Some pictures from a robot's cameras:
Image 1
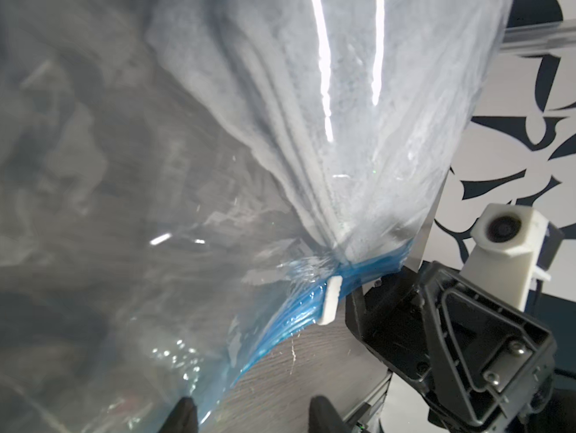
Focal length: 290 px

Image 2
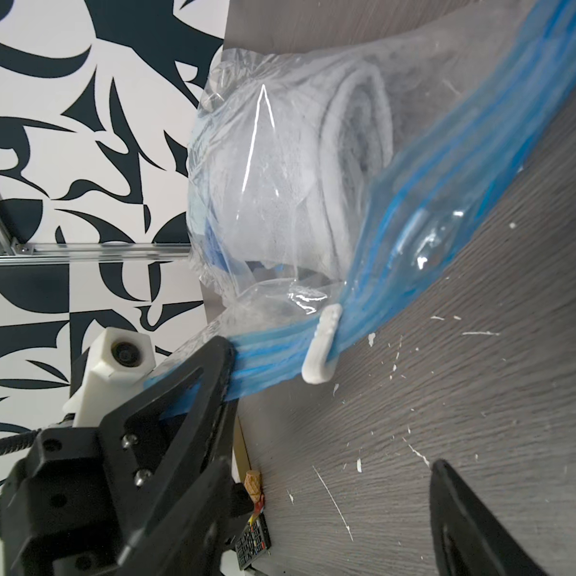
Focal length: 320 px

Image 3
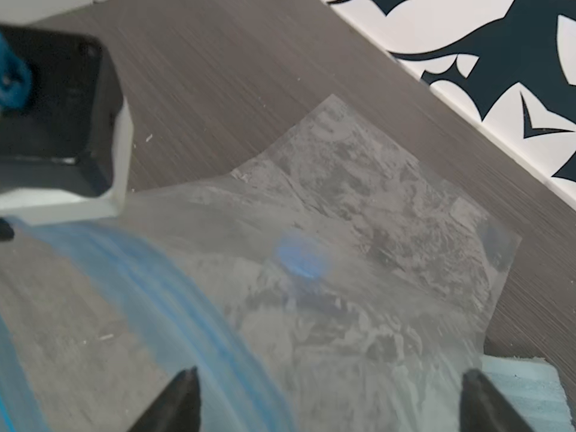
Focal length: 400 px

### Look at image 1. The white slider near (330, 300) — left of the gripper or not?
No.

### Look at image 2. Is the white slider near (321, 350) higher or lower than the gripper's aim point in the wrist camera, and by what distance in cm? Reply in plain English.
I'd say 1.5 centimetres up.

